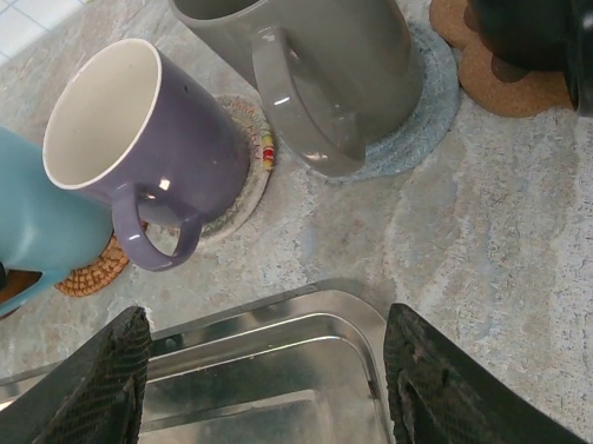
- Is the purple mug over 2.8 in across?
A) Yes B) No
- A
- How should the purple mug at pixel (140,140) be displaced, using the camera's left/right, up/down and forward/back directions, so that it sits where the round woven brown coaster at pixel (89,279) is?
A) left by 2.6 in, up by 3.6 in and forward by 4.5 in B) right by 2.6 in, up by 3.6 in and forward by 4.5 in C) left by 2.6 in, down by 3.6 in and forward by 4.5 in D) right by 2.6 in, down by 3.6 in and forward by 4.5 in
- C
